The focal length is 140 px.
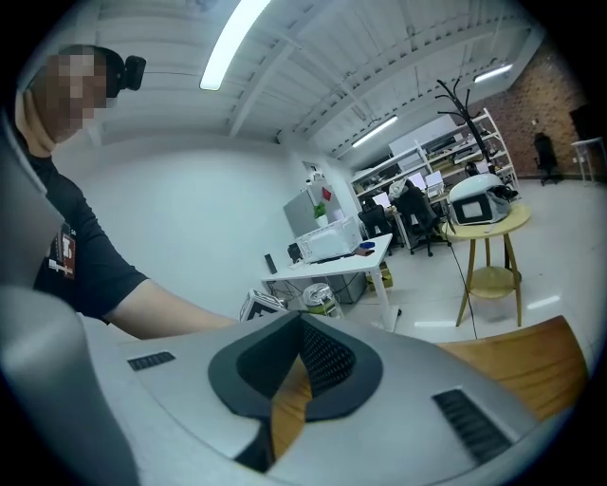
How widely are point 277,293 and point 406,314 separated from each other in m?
1.309

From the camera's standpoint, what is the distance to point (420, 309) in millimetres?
991

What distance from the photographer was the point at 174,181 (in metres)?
1.096

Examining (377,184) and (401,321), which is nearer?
(401,321)

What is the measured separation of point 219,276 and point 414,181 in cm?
356.1

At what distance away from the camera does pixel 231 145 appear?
1.627m

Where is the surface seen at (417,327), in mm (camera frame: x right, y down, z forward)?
(907, 674, 853)

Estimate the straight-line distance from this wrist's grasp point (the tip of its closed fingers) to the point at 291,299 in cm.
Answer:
156.5

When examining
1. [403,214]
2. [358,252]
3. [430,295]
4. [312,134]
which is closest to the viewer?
[358,252]

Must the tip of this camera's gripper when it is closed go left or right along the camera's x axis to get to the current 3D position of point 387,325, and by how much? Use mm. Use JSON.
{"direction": "right", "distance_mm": 662}

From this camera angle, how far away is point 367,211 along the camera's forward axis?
247.9 cm

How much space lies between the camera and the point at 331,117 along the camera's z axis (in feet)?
6.719

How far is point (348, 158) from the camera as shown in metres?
3.948

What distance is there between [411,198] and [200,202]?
104.06 inches

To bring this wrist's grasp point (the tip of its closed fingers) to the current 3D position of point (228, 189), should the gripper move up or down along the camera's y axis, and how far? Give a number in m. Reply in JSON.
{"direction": "up", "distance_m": 0.652}

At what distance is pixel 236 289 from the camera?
128.3 centimetres

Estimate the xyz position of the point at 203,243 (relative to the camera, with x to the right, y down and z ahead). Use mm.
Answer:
(-936, 15, 1190)

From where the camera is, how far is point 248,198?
161.5 cm

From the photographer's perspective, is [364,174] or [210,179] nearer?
[210,179]

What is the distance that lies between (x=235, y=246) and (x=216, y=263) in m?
0.259

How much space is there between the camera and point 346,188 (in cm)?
348.8

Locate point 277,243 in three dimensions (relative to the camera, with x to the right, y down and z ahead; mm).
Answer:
(-314, 20, 1734)

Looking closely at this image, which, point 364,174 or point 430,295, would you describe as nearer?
point 430,295

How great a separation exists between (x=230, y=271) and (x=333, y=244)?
0.999m

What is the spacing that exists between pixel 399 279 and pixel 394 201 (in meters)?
1.201

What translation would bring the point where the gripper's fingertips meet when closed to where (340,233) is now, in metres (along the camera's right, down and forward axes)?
(0.261, -0.114, 0.861)

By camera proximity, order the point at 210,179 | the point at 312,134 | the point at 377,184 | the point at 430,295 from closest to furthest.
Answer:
the point at 430,295 → the point at 210,179 → the point at 312,134 → the point at 377,184
